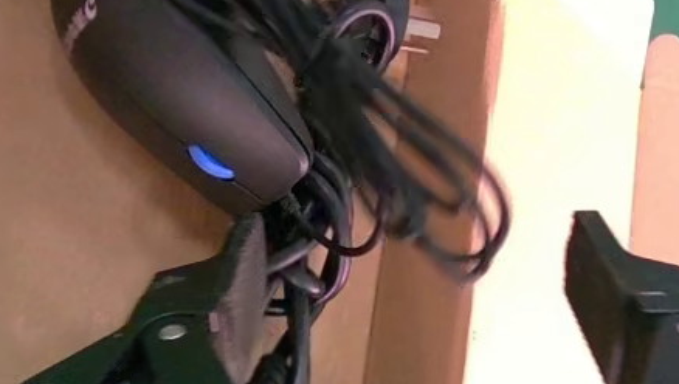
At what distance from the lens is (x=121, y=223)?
0.785ft

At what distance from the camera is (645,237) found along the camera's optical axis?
0.383 m

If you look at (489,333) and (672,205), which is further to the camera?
(672,205)

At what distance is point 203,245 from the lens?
9.94 inches

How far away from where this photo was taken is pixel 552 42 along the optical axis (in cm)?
34.2

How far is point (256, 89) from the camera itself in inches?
8.24

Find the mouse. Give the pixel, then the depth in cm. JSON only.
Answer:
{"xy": [172, 72], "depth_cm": 19.8}

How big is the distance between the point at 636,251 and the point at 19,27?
325mm

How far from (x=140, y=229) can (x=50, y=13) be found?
0.258ft

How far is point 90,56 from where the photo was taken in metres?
0.201

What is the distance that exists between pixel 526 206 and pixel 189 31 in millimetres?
199

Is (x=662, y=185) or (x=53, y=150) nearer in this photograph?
(x=53, y=150)

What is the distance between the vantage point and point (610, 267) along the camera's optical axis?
0.130 m

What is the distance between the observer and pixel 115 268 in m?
0.237

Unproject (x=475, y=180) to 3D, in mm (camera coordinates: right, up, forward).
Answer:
(55, 5, 269)

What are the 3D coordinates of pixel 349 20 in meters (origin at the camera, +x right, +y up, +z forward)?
(0.004, 0.065, 0.259)

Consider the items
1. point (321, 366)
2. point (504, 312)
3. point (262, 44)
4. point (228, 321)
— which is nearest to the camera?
point (228, 321)

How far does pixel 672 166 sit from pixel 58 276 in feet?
1.134
